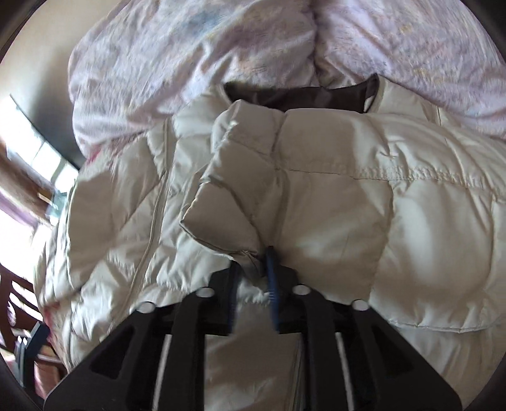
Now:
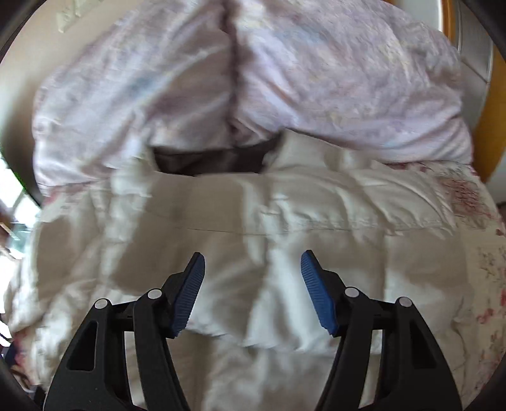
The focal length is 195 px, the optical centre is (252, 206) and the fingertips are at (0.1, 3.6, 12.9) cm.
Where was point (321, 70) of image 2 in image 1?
[409, 23]
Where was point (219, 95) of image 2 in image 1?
[303, 31]
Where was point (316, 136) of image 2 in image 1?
[408, 88]
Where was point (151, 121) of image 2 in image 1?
[224, 55]
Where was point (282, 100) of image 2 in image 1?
[374, 46]
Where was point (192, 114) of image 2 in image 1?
[274, 48]
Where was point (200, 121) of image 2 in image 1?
[284, 57]
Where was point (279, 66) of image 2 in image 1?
[367, 11]
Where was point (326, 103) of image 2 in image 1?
[415, 57]
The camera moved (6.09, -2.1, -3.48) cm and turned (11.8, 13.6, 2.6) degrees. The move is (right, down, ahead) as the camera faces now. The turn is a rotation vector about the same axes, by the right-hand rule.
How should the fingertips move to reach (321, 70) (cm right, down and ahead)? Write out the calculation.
Same point in image 1: (409, 23)
Lens distortion: too large to triangulate
Depth by eye ≈ 21.3 cm
Right of the camera ≈ 9.7 cm
Down from the camera ≈ -19.0 cm
Offset = (right, down, depth) - fingertips = (9.7, -19.0, 21.3) - (0.1, 3.6, 12.9) = (9.6, -22.6, 8.4) cm
Between the fingers? no
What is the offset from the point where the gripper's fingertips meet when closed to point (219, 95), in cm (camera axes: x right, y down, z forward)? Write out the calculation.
Same point in image 1: (303, 31)
Lens distortion: too large to triangulate
Depth by eye ≈ 26.0 cm
Right of the camera ≈ -5.0 cm
Down from the camera ≈ -16.8 cm
Offset = (right, down, depth) - fingertips = (-5.0, -16.8, 26.0) - (0.1, 3.6, 12.9) = (-5.1, -20.4, 13.1) cm
Between the fingers? no
